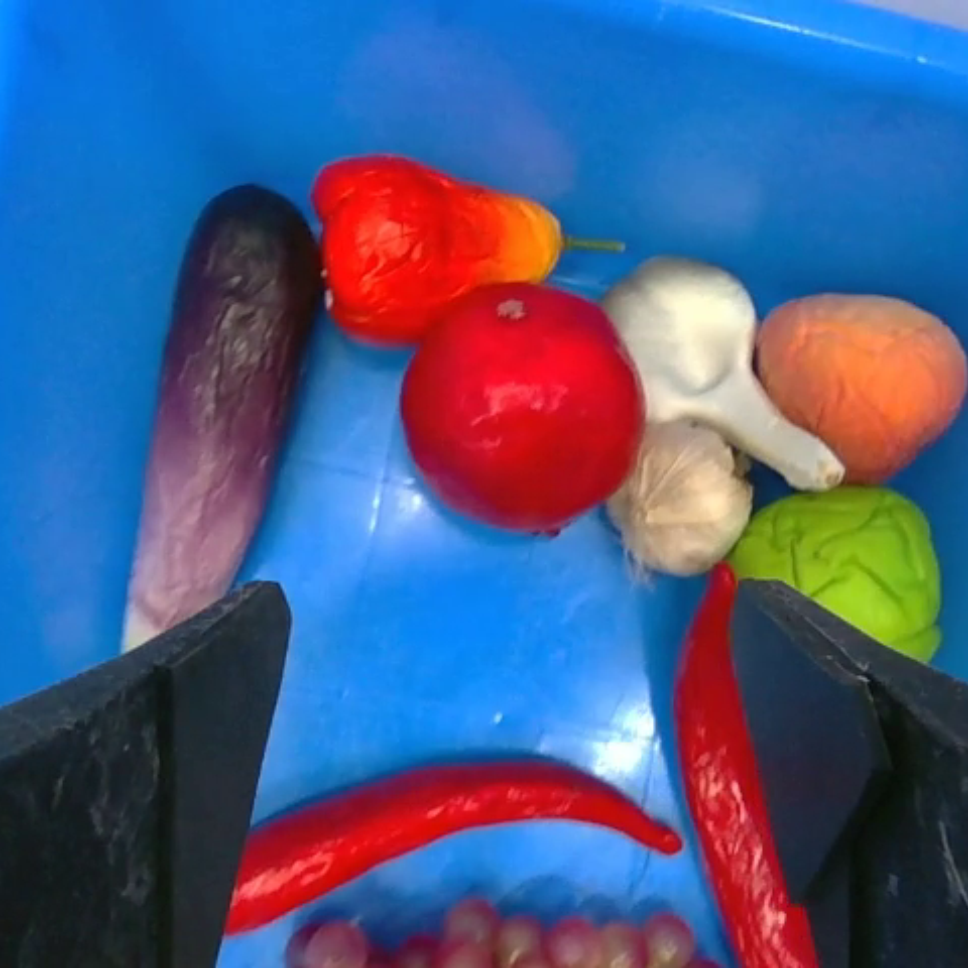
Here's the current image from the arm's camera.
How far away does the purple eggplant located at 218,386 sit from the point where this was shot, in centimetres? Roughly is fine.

About 25 cm.

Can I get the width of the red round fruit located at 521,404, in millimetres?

I'd estimate 69 mm.

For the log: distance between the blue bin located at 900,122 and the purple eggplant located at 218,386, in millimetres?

About 198 mm apart.

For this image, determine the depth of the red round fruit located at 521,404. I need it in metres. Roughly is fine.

Approximately 0.24 m.

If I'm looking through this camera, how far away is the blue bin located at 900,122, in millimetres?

I'd estimate 215 mm.

